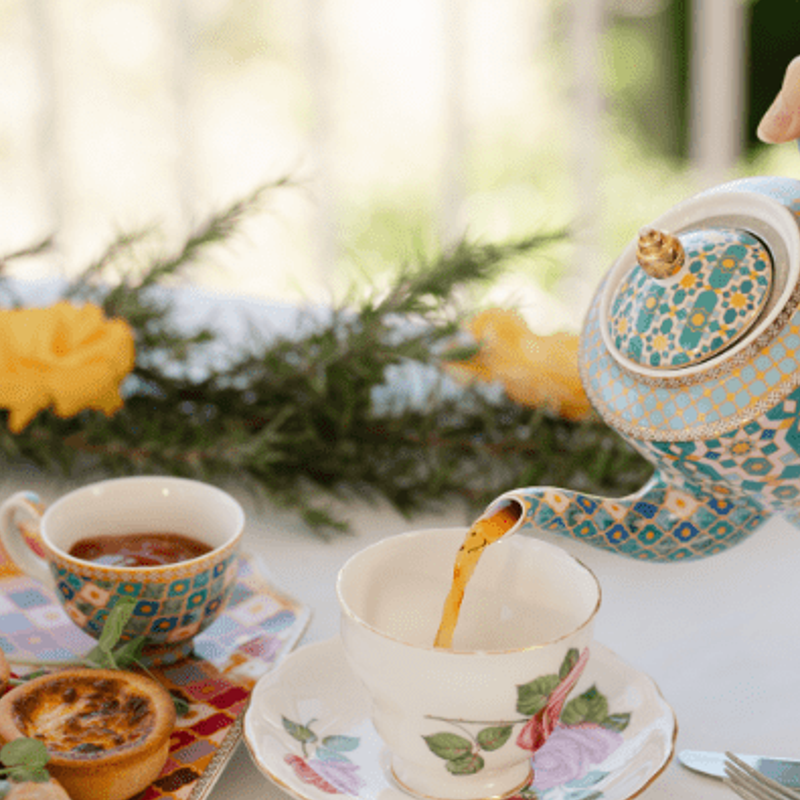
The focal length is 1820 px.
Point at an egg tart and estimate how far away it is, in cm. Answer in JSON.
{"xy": [92, 730], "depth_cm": 60.7}
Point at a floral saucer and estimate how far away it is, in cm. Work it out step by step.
Position in the image: (365, 792)
Endpoints: (248, 744), (669, 760)
Size in the image = √((669 - 248)² + (760 - 744)²) = 421 px
Real size ≈ 14.6 cm
Distance from the camera = focal length × real size / size in the image = 1820 × 14.6 / 421 = 63.1 cm
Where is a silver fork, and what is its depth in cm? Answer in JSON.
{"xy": [762, 792], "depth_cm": 60.8}
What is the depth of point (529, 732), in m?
0.60
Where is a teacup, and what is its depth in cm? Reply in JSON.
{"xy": [483, 667], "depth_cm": 58.0}
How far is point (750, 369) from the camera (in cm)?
59.7
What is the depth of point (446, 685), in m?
0.58
